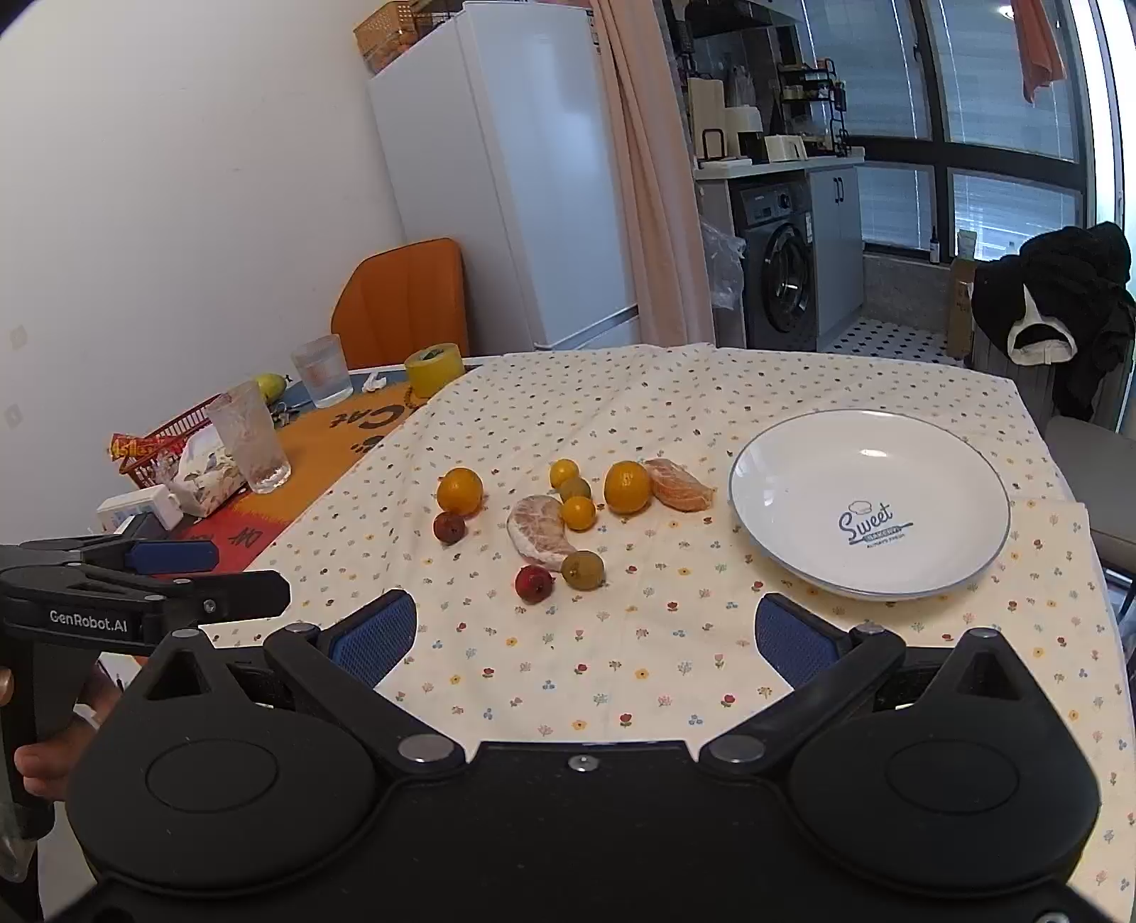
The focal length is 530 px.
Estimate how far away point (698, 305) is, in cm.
142.9
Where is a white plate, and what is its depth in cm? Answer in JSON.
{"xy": [782, 462], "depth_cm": 39.1}
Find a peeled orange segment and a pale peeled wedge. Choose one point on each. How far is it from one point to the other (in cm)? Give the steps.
Peeled orange segment: pixel (680, 485), depth ≈ 39.7 cm
Pale peeled wedge: pixel (538, 532), depth ≈ 38.8 cm
Offset across the image ≈ 11.2 cm
Depth offset = 39.7 - 38.8 = 0.9 cm
Straight-line distance = √(offset across the image² + depth offset²) = √(11.2² + 0.9²) = 11.2 cm
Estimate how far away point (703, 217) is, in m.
1.579
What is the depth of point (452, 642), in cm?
33.0
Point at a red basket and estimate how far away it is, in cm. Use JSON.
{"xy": [160, 441], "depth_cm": 60.8}
